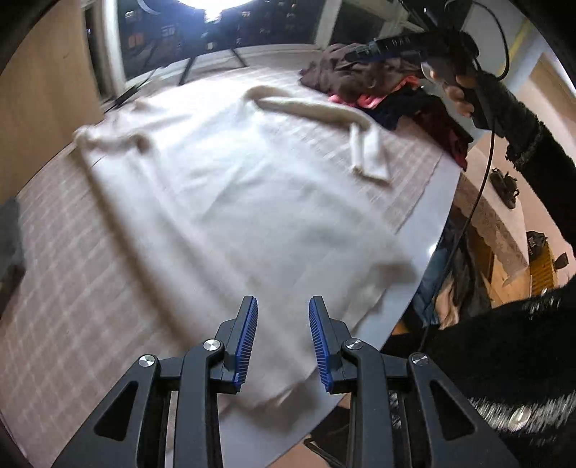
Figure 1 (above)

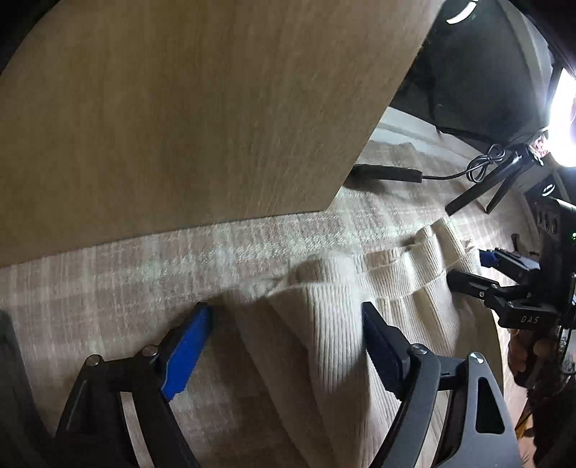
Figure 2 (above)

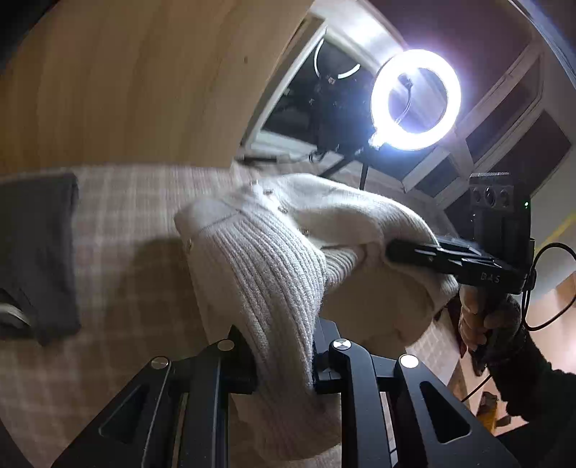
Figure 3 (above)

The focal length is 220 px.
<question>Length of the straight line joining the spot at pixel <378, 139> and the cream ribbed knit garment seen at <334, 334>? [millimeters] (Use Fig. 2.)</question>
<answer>Around 225mm.</answer>
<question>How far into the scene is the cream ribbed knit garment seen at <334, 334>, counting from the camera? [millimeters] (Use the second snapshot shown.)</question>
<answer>Around 87mm.</answer>
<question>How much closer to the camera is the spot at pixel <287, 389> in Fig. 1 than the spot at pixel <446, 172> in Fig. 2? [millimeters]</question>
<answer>107mm.</answer>
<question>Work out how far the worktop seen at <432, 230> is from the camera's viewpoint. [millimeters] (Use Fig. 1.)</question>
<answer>Around 252mm.</answer>
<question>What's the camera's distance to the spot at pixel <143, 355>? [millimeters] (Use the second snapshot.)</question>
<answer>Around 64mm.</answer>
